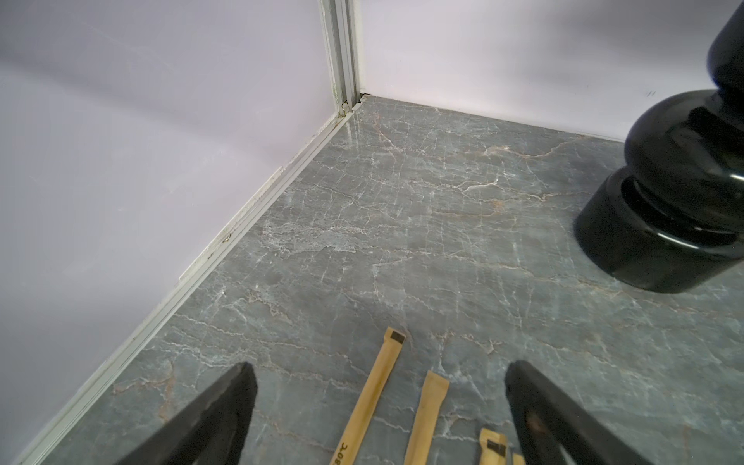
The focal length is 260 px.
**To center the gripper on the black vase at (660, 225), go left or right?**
right

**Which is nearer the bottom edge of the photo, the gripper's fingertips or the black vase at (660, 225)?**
the gripper's fingertips

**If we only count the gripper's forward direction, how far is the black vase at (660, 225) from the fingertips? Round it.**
10 cm

